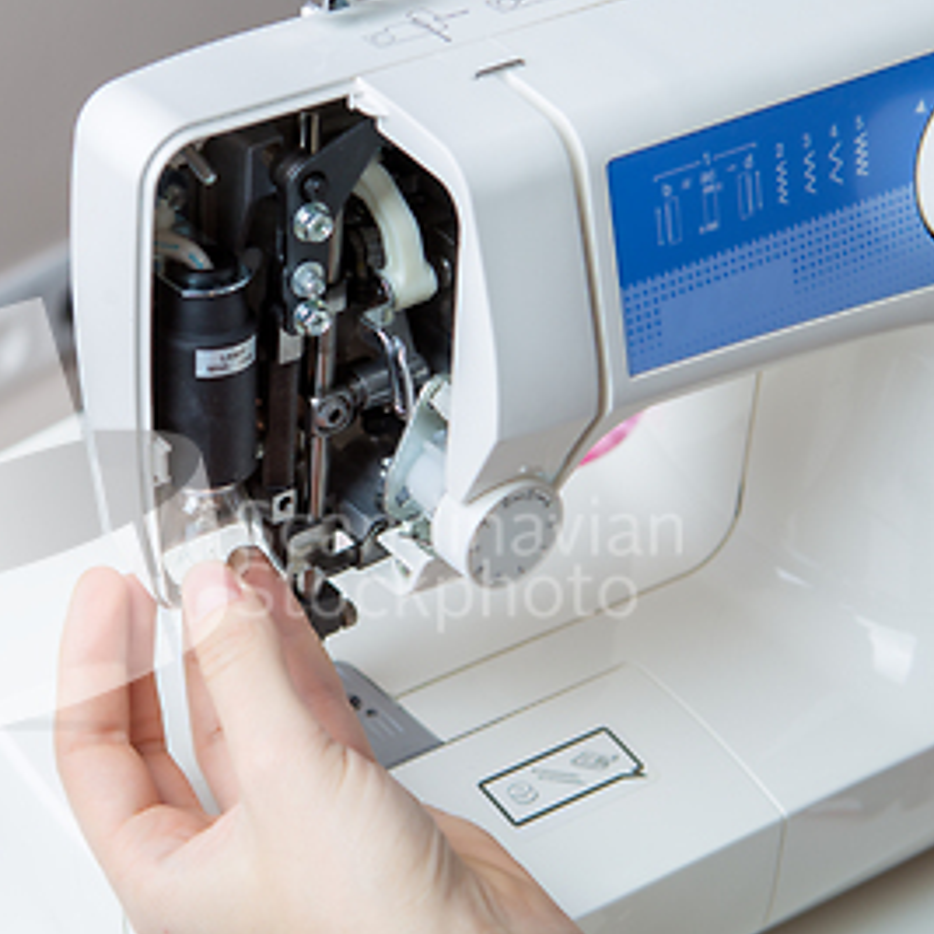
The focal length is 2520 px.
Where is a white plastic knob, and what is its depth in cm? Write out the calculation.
Location: (498, 529)
Edge pixels: (435, 554), (561, 508)
Apparent span = √((561 − 435)² + (554 − 508)²) = 134 px
Real span ≈ 3.5 cm
Depth = focal length × real span ÷ apparent span = 2520 × 3.5 ÷ 134 = 65.8 cm
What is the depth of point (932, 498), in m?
0.726
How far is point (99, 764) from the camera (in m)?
0.668
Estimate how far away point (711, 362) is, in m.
0.652
